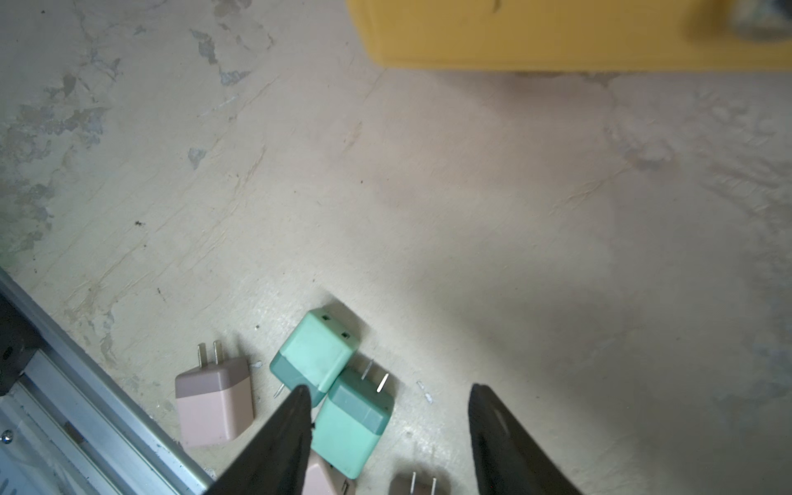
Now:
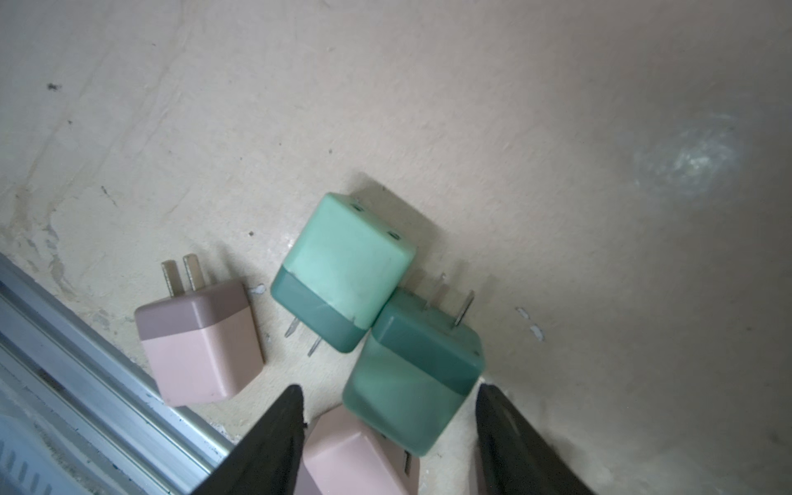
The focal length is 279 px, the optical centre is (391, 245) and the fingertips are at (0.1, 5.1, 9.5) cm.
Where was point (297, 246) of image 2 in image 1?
[289, 341]
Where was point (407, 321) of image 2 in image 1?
[349, 389]
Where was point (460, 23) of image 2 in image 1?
[388, 222]
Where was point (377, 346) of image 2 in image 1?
[331, 404]
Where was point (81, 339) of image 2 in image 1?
[112, 398]
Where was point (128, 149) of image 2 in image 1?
[182, 266]
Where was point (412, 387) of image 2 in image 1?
[349, 431]
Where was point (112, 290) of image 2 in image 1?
[147, 361]
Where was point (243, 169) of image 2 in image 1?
[258, 286]
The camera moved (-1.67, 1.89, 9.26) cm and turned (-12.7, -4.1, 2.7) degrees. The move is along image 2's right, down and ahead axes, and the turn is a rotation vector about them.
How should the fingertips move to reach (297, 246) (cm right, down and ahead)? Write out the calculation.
Match in image 1: (289, 341)
Lens distortion: small, but non-square pixels can throw off triangulation
Estimated depth ≈ 10.5 cm
Right of the camera = (x − centre x) × depth / focal length = (297 − 391) × 10.5 / 279 = -3.5 cm
Down from the camera = (y − centre y) × depth / focal length = (246 − 245) × 10.5 / 279 = 0.0 cm
From the fingertips = (right, down, depth) − fingertips = (-3.5, 0.0, 10.5) − (0.1, 5.1, 9.5) = (-3.6, -5.1, 1.0) cm
Is that point where the fingertips would close? no
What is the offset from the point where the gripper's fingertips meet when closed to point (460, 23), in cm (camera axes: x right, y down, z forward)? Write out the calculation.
Match in image 1: (388, 222)
Lens distortion: small, but non-square pixels can throw off triangulation
Estimated depth ≈ 10.9 cm
Right of the camera ≈ 2.7 cm
Down from the camera ≈ -8.1 cm
From the fingertips = (right, down, depth) − fingertips = (2.7, -8.1, 10.9) − (0.1, 5.1, 9.5) = (2.6, -13.2, 1.4) cm
Is that point where the fingertips would close? no
